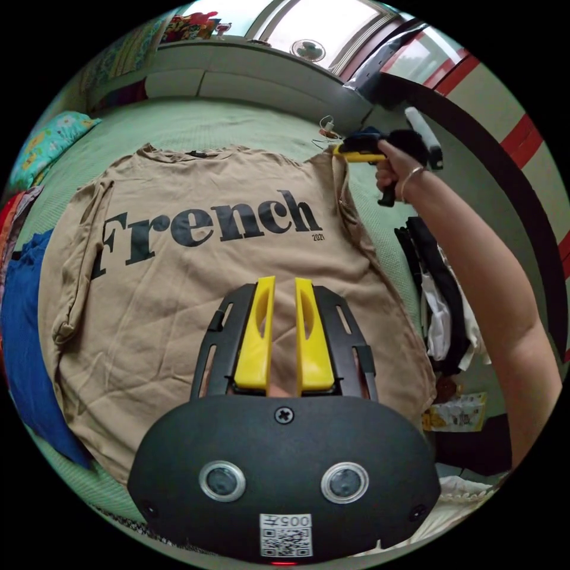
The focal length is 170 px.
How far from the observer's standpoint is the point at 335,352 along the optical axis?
2.89 inches

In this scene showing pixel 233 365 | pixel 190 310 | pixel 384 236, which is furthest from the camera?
pixel 384 236

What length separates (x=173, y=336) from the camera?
0.12m

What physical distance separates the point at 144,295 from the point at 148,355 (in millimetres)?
56

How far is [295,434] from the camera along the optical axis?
4.0 cm

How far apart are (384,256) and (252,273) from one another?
0.875ft

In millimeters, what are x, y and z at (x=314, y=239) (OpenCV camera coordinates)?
(39, -72, 240)

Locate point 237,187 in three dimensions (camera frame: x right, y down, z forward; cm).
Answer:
(-7.6, -15.0, 21.7)

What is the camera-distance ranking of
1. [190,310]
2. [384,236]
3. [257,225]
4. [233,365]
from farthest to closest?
[384,236] > [257,225] > [190,310] > [233,365]

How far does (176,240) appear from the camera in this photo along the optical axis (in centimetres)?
15.4

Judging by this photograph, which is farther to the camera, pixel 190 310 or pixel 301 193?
pixel 301 193

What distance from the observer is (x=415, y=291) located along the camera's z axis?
0.31 m

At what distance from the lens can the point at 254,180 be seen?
23.8 centimetres

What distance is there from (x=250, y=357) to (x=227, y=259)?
0.13 metres

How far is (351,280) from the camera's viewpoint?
0.769ft

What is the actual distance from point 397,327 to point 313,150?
60.2cm

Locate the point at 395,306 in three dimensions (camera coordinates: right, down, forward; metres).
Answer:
(0.186, 0.032, 0.253)

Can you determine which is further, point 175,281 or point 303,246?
point 303,246

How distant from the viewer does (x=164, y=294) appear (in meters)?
0.13

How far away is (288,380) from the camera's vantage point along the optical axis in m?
0.15

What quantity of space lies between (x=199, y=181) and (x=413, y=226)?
1.308 feet

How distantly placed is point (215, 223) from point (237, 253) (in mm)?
50

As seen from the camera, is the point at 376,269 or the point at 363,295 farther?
the point at 376,269
